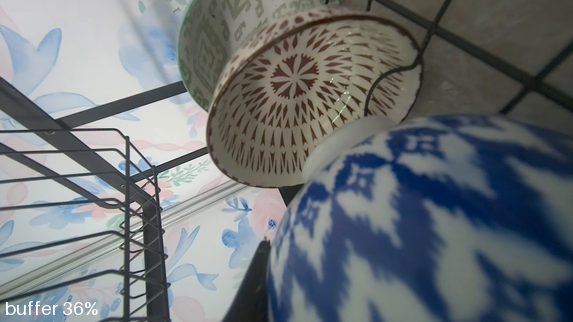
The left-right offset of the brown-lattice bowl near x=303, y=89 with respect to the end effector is 15 mm to the right.
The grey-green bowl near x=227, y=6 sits 124 mm from the gripper's fingertips.
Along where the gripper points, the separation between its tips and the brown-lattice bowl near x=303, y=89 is 85 mm.
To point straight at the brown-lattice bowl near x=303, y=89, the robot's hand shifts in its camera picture up.
